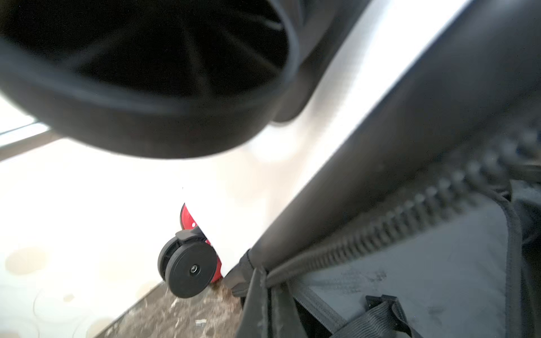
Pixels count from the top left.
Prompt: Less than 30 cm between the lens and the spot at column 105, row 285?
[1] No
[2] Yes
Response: 1

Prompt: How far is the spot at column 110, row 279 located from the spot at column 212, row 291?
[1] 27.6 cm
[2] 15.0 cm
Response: 1

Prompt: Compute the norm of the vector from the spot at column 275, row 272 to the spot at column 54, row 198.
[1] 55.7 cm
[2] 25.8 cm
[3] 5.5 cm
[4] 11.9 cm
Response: 1

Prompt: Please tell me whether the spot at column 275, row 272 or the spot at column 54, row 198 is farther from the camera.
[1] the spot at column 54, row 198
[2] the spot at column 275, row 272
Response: 1

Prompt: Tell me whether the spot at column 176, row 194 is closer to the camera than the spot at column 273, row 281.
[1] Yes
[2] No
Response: 2

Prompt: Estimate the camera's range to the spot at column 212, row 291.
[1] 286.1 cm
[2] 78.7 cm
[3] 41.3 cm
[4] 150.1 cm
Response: 3

